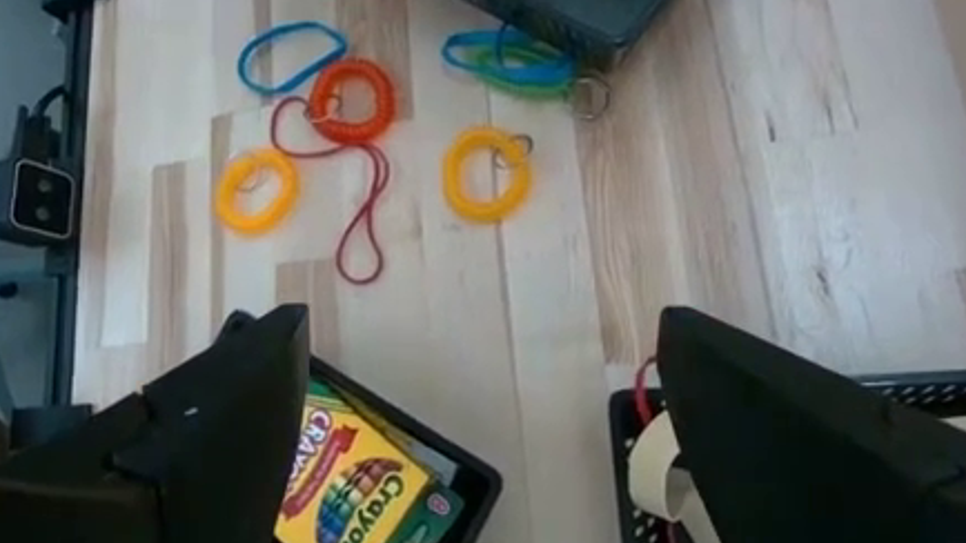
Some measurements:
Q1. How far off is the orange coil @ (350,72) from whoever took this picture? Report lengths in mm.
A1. About 430 millimetres

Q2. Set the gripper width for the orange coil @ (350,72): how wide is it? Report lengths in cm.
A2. About 5.1 centimetres

